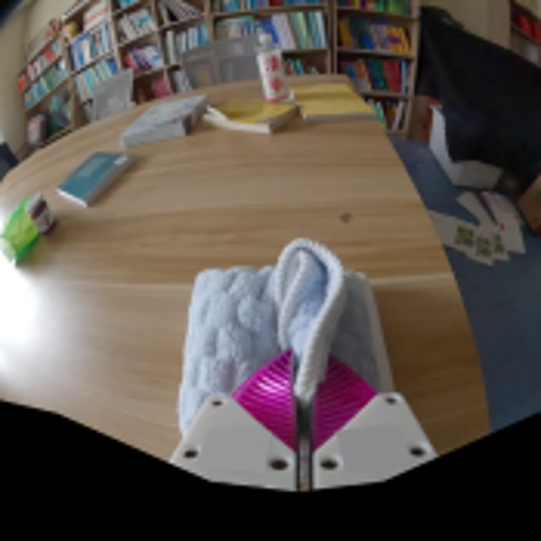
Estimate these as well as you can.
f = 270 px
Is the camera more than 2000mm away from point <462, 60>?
No.

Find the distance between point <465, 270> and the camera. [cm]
From where the picture was taken, point <465, 270> is about 99.6cm away.

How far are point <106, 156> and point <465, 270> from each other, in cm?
A straight line from point <106, 156> to point <465, 270> would be 142.2cm long.

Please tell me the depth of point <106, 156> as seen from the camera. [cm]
Measured from the camera, point <106, 156> is 57.1cm away.

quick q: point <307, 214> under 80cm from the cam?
Yes.

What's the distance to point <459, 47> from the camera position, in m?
In this image, the depth of point <459, 47> is roughly 0.880m.

